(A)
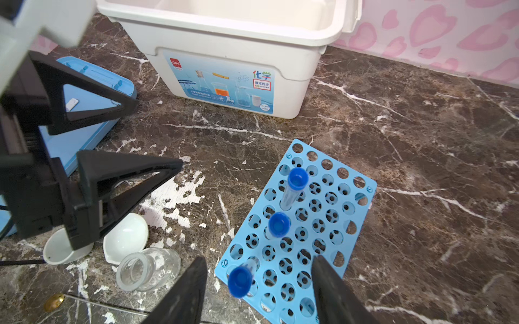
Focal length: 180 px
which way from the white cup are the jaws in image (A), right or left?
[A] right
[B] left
[A] right
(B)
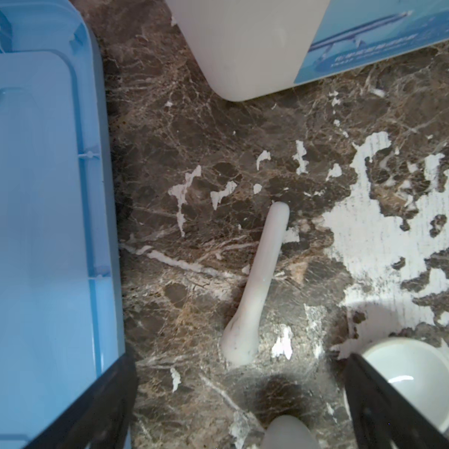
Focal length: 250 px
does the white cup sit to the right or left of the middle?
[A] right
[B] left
[A] right
